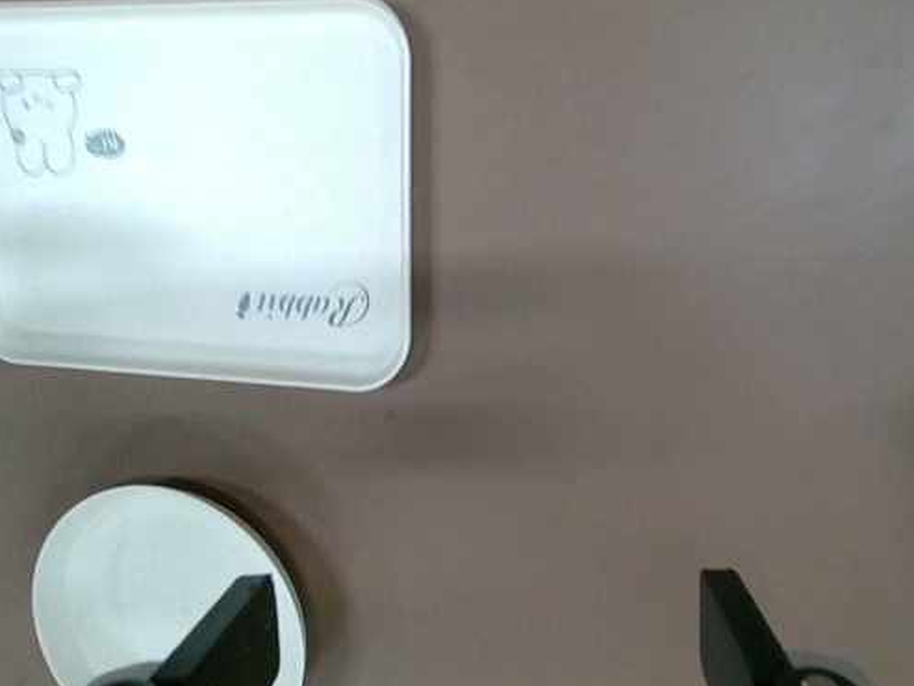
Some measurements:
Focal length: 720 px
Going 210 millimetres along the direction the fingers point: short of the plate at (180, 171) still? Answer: Yes.
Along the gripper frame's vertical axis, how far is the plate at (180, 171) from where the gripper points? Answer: Up: 119 millimetres.
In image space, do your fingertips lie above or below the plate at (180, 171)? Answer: Below.
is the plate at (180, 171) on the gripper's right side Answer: No.
